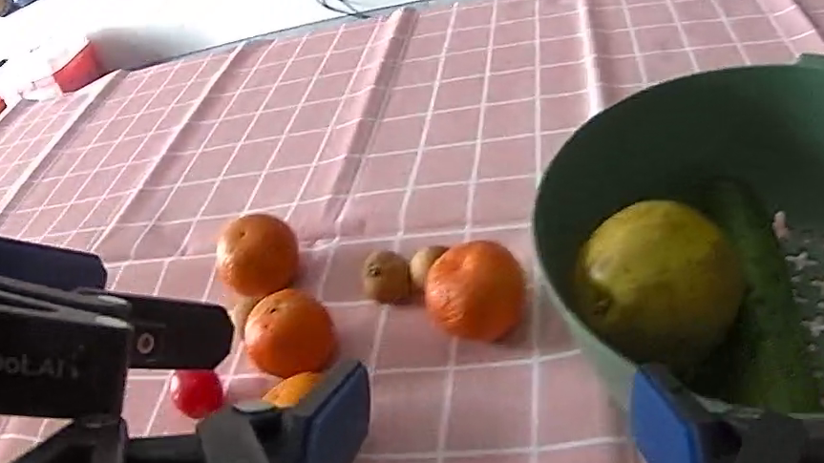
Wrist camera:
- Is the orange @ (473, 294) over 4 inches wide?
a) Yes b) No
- b)
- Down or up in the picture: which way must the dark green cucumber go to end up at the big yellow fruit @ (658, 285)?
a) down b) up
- b)
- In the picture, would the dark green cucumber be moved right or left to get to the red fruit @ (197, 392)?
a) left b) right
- a)
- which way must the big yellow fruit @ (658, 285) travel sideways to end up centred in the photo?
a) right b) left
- b)
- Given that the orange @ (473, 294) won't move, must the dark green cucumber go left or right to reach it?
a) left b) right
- a)
